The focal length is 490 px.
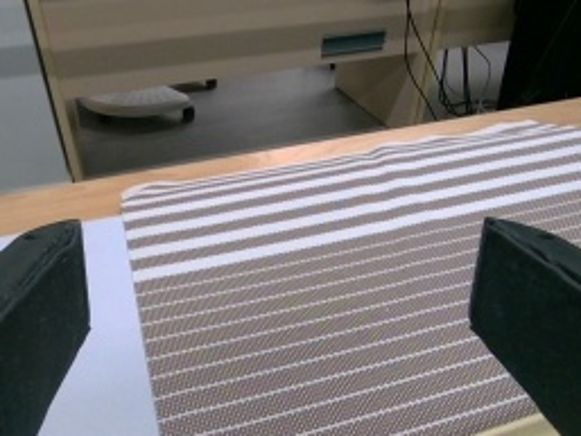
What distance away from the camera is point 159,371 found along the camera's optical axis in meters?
0.25

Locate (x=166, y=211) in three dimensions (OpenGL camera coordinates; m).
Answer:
(-0.097, 0.005, -0.370)

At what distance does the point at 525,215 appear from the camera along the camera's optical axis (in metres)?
0.39

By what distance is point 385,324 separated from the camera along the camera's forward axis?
0.29 metres

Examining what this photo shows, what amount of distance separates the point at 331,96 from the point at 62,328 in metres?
2.15

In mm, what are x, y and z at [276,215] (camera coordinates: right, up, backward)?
(-11, 2, -372)

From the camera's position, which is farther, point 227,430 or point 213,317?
point 213,317

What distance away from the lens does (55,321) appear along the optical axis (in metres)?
0.08

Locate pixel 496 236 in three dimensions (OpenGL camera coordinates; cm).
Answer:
(3.7, -0.3, -9.5)

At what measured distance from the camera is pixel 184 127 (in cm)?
185.2

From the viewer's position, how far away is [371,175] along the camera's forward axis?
424 mm

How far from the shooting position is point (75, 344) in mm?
89

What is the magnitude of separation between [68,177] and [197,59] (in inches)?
20.13

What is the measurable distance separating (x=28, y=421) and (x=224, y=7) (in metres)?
1.37

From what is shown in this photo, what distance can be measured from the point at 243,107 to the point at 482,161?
166.3 centimetres

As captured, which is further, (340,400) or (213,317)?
(213,317)

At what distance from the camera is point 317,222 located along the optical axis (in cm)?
36.7

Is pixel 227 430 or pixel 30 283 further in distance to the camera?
pixel 227 430

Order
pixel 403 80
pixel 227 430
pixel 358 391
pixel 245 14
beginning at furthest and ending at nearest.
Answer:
1. pixel 403 80
2. pixel 245 14
3. pixel 358 391
4. pixel 227 430

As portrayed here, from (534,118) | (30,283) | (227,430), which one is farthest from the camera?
(534,118)

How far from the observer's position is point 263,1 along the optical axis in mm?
1323

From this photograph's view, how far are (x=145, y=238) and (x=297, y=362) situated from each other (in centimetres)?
14.7

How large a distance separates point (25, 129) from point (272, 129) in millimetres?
895
